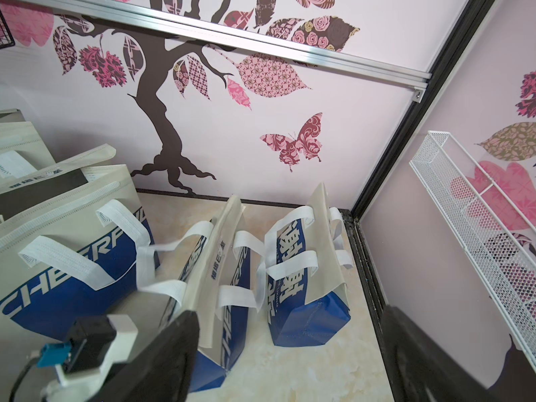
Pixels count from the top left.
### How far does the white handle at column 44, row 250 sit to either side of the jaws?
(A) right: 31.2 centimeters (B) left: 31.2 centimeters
B

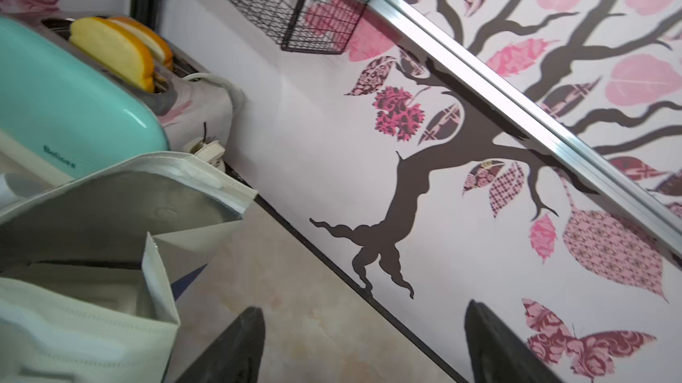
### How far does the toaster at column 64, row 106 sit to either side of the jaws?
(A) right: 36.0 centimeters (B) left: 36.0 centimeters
B

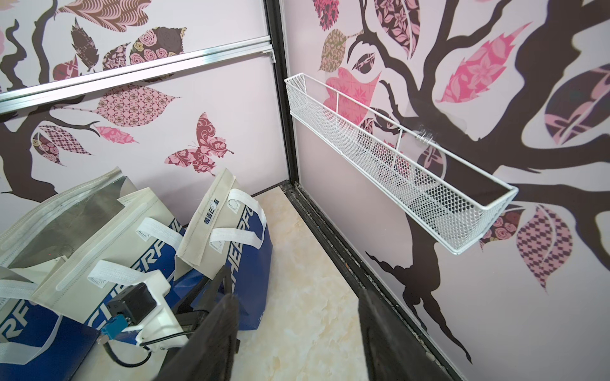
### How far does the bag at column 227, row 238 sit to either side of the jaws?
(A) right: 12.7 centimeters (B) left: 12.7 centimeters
B

